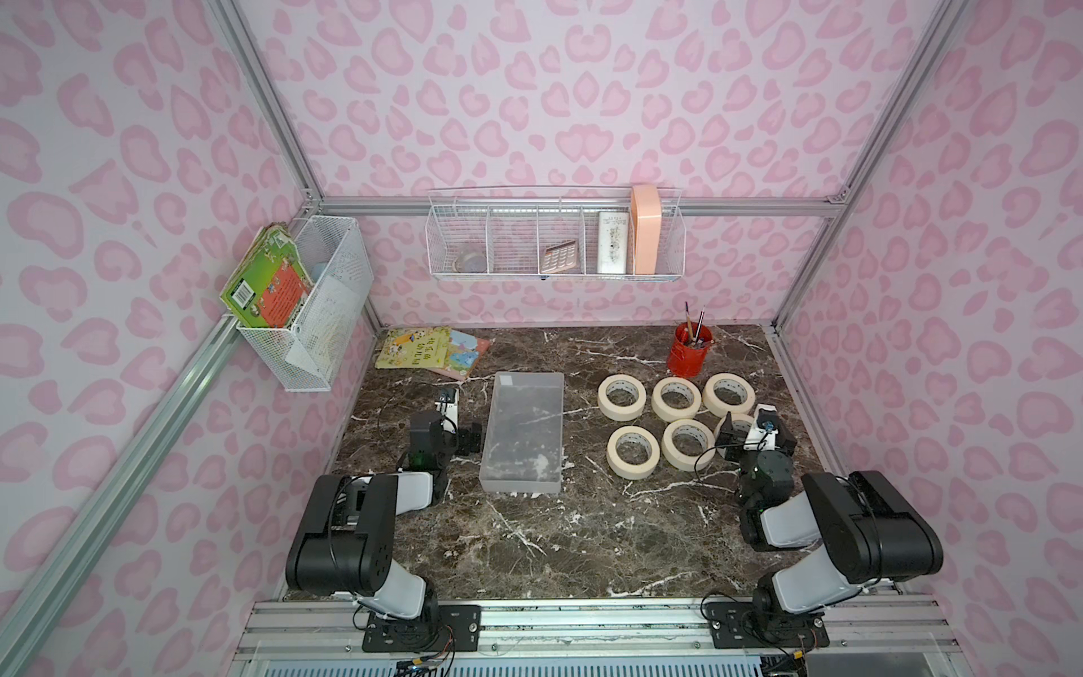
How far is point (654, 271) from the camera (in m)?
0.94
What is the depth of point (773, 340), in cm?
122.4
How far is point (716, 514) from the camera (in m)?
0.88
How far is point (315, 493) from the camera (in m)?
0.50
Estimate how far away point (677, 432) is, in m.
0.98
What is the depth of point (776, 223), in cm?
103.3
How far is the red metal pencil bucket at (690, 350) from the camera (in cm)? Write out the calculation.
Physical size ≈ 15.3 cm
Opposite edges: (683, 377), (697, 322)
Apparent size = √((697 - 683)² + (377 - 322)²) = 57 px
Focal length ≈ 420 px
Depth = focal length × physical size / apparent size = 420 × 15.3 / 57 = 112.7 cm
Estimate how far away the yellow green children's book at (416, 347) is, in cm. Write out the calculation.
Physical size ≈ 19.9 cm
Opposite edges: (381, 347), (450, 347)
Apparent size = 450 - 381 = 69 px
Depth = focal length × physical size / apparent size = 420 × 19.9 / 69 = 121.1 cm
